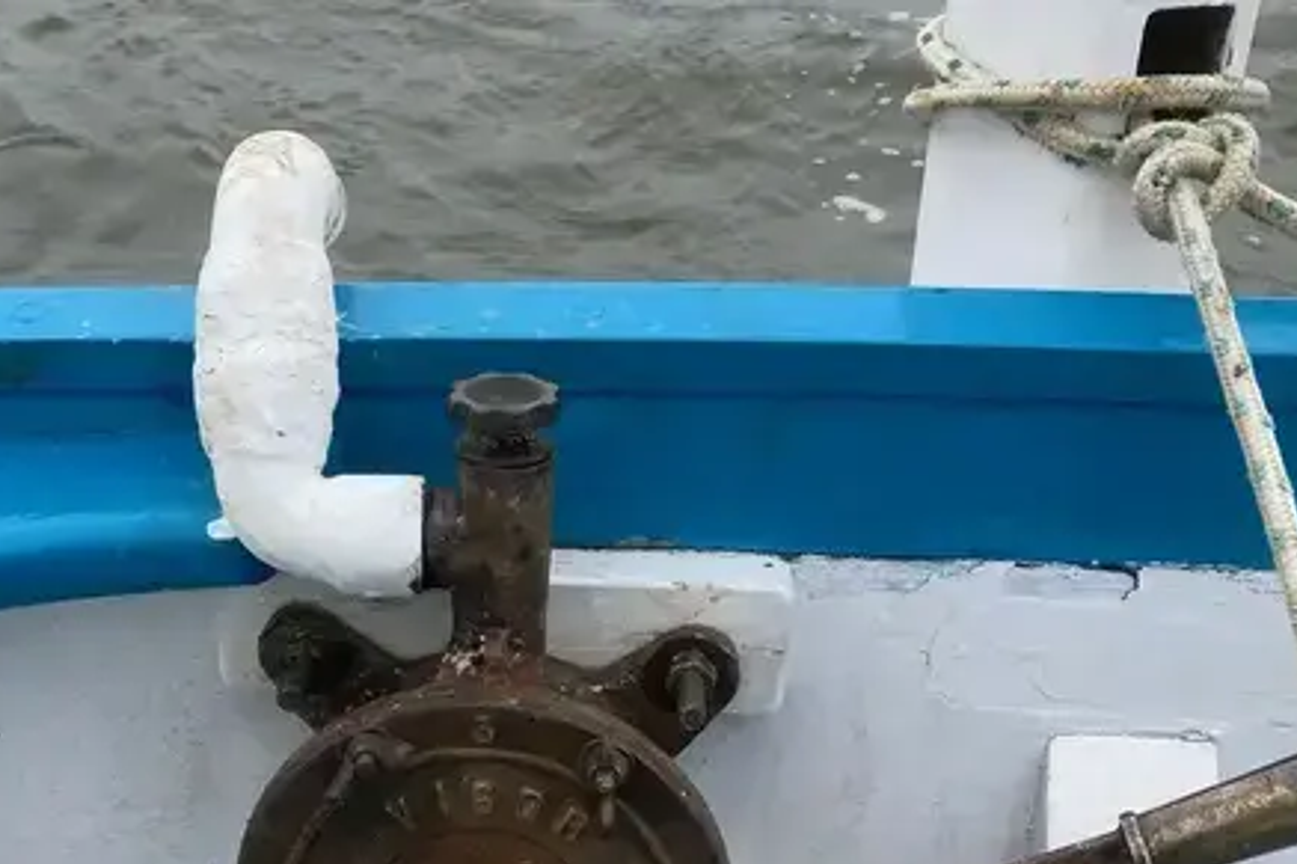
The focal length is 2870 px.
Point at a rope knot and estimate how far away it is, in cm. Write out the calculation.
Pixel: (1188, 164)
Endpoints: (1135, 185), (1256, 146)
Apparent size = √((1256 - 1135)² + (185 - 146)²) = 127 px
Real size ≈ 5.1 cm
Distance = focal length · real size / apparent size = 2870 · 5.1 / 127 = 115.3 cm
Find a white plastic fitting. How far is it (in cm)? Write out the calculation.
Pixel: (292, 381)
Endpoints: (244, 144), (327, 583)
Apparent size = √((327 - 244)² + (583 - 144)²) = 447 px
Real size ≈ 17.6 cm
Distance = focal length · real size / apparent size = 2870 · 17.6 / 447 = 113.0 cm
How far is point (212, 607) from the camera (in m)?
1.262
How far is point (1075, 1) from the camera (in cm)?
119.9
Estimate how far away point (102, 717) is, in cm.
130.0
